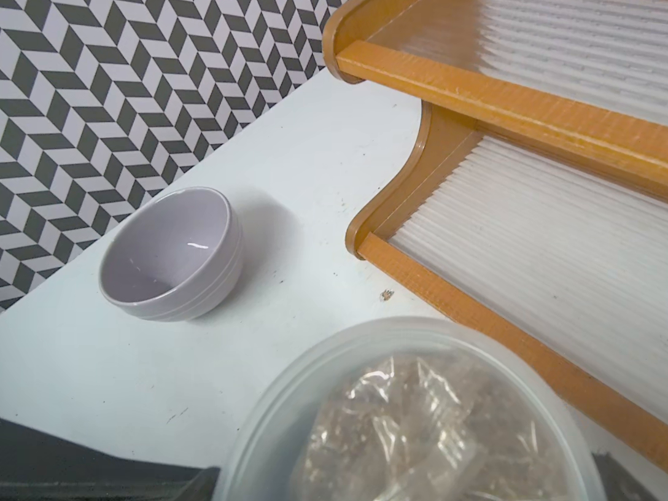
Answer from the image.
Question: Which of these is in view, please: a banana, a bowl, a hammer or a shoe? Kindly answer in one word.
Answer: Bowl

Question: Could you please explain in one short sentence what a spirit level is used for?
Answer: A spirit level is used to check whether a surface is perfectly horizontal or vertical.

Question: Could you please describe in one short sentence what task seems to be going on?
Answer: A round translucent container holding a clear plastic bag seems to be being moved over a white surface.

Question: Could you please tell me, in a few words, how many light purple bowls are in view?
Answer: One bowl

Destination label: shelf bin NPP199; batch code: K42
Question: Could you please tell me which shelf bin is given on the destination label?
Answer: Shelf bin NPP199

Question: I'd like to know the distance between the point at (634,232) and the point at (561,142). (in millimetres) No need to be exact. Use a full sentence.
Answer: The 3D distance between the point at (634,232) and the point at (561,142) comes to 180 mm.

